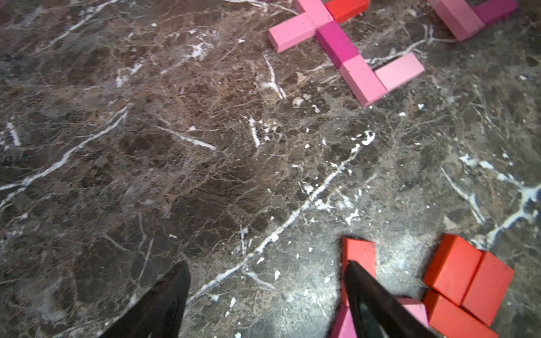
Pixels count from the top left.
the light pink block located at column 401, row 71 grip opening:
3.2 centimetres.
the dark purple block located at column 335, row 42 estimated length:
5.9 centimetres.
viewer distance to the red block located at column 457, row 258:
19.7 centimetres.
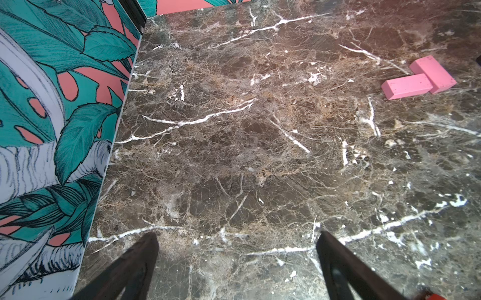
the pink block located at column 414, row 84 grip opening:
3.2 centimetres.
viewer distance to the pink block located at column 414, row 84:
27.7 centimetres.
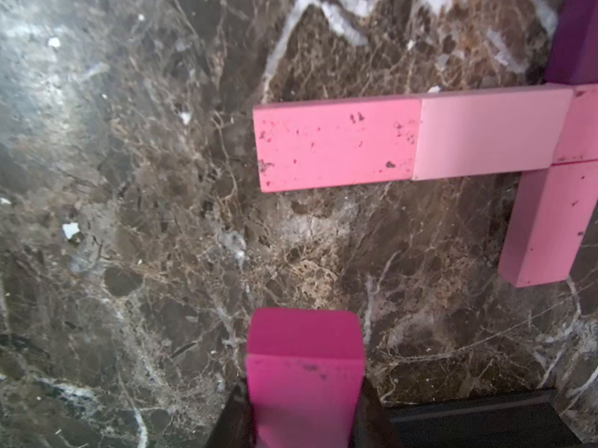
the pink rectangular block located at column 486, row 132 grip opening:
3.2 centimetres.
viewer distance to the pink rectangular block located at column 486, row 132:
11.9 centimetres.
